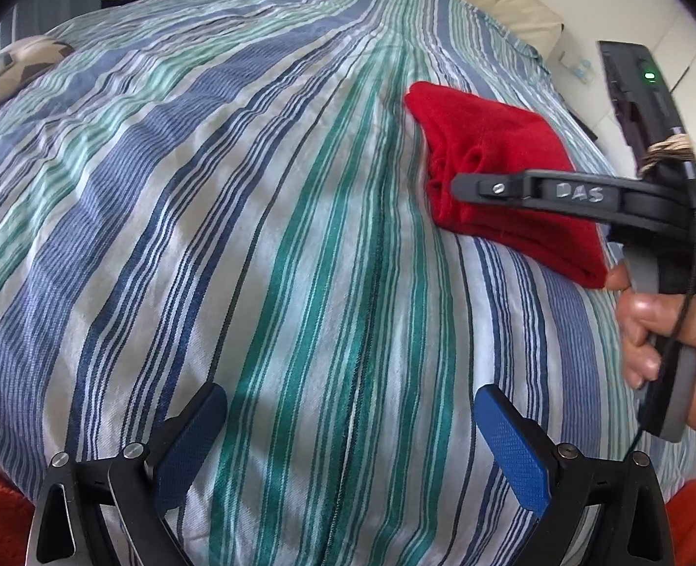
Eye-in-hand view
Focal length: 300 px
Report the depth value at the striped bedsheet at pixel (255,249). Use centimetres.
About 14 centimetres from the camera.
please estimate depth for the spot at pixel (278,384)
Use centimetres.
The camera is 11 centimetres from the spot at pixel (278,384).
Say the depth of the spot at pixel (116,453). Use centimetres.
That's 8 centimetres.
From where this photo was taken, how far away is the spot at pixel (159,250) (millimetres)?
120 millimetres.
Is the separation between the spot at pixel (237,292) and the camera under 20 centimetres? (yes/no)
yes
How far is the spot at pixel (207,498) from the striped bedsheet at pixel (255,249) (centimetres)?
I get 11 centimetres.
